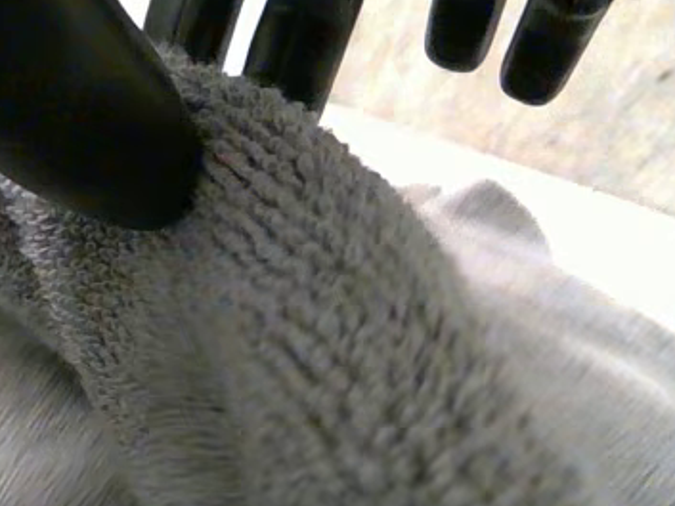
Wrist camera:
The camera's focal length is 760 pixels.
The spot at column 612, row 228 lies at roughly 537 millimetres from the camera.
Out of the spot at column 664, row 243 and the spot at column 394, row 86, the one further from the camera is the spot at column 394, row 86.
The estimated depth of the spot at column 586, row 188 from the camera is 649 millimetres.
The spot at column 360, row 69 and the spot at column 526, row 174 differ in depth, and the closer of them is the spot at column 526, row 174.
The spot at column 660, row 18 and the spot at column 612, row 228 sit about 181 millimetres from each other.
The Euclidean distance from the spot at column 394, row 86 to the spot at column 586, row 188 measures 221 millimetres.
